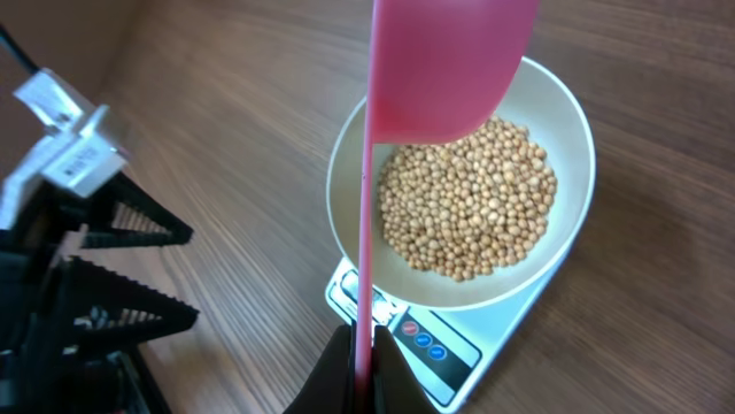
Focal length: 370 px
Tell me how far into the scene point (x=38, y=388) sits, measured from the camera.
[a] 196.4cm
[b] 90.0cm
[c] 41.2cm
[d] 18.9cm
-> d
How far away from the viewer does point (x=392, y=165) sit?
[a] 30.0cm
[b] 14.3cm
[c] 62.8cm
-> a
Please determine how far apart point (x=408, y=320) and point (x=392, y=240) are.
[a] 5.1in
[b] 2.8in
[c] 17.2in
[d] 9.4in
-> b
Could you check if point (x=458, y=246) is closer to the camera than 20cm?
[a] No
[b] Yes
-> a
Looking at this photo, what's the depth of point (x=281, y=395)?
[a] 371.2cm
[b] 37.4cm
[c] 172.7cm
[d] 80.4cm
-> b
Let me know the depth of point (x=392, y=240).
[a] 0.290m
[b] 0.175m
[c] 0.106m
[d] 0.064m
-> a
